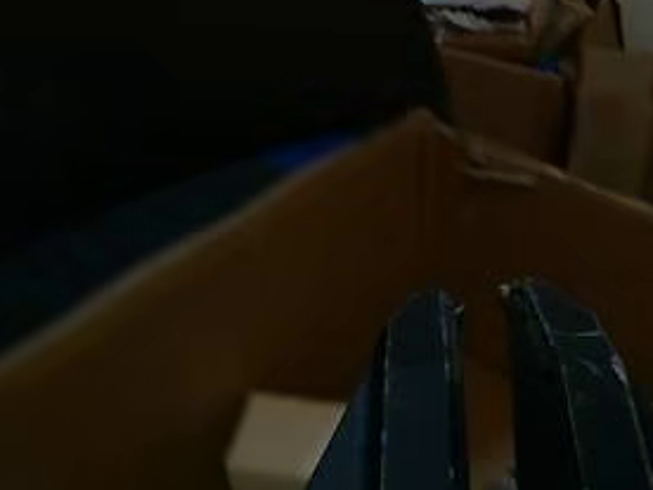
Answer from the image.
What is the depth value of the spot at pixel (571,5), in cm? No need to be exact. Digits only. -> 117
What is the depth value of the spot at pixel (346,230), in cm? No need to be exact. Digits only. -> 55
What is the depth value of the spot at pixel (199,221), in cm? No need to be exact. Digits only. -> 50
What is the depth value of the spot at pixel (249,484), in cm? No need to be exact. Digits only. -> 50
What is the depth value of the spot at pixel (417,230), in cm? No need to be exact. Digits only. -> 60
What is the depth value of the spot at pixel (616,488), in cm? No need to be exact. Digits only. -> 7
